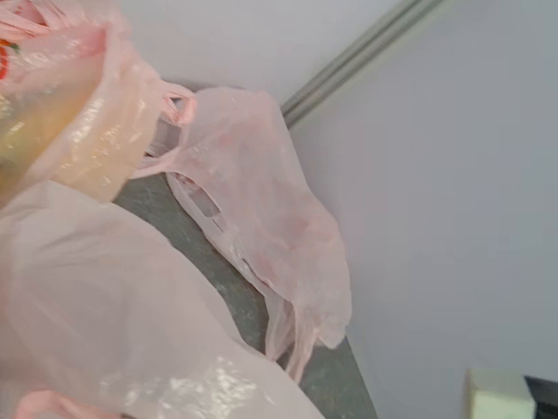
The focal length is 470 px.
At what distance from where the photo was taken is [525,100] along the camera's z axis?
2.460 feet

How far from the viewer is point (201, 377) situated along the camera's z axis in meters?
0.196

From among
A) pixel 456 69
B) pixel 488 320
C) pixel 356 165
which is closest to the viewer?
pixel 488 320

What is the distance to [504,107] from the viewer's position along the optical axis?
2.496 feet

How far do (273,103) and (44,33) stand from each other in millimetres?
522

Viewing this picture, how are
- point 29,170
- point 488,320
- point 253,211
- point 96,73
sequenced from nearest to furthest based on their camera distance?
point 29,170
point 96,73
point 253,211
point 488,320

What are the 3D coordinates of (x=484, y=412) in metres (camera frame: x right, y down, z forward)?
(0.069, 0.068, 0.194)

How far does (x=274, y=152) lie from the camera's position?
31.45 inches

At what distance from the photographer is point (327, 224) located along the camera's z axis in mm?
805

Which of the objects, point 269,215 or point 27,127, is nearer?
point 27,127

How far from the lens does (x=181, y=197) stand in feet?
1.877

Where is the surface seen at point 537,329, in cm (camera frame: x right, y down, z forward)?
(30.4, 13.9, 69.6)

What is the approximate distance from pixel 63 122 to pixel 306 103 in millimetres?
632

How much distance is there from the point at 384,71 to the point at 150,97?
1.844 ft

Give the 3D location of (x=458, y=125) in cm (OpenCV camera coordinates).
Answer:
(24.8, -11.7, 78.9)

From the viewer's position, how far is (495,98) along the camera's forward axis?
770 mm

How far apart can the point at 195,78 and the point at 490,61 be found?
0.430 metres

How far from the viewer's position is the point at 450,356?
29.22 inches

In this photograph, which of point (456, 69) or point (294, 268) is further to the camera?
point (456, 69)

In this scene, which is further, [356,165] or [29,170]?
[356,165]

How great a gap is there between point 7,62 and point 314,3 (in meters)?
0.545

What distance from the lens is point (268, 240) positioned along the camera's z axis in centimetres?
67.4

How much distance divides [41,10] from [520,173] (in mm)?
644
